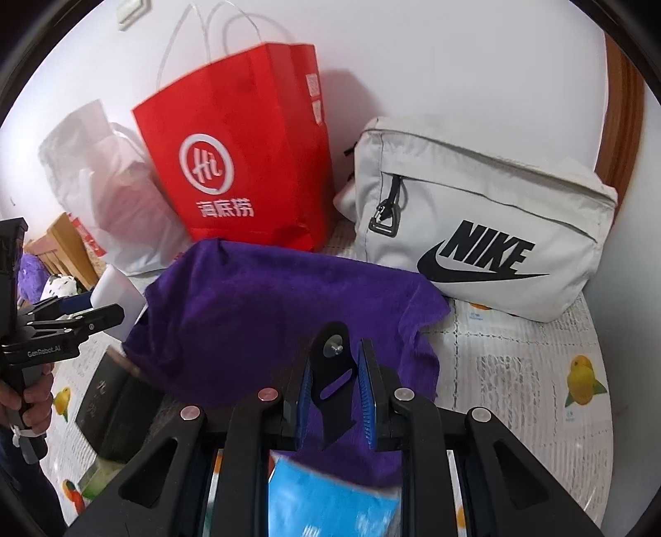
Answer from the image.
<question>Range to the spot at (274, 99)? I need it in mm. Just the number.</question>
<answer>188</answer>
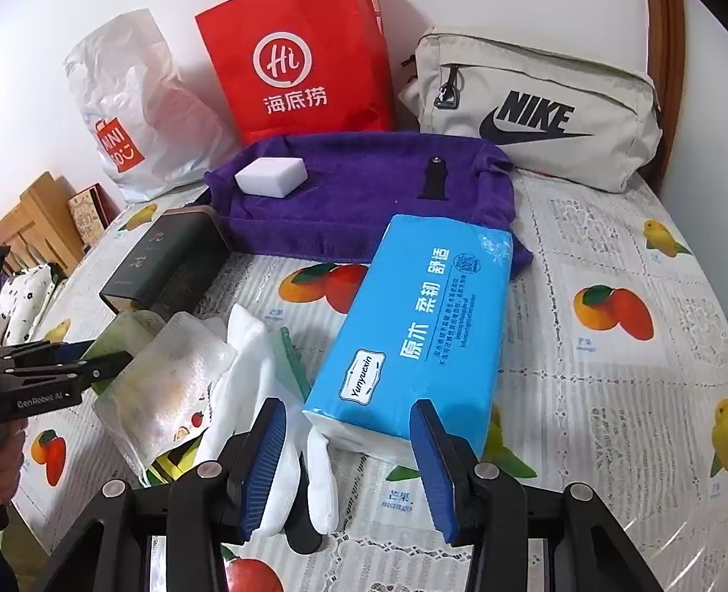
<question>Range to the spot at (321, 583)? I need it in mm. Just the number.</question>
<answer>130</answer>
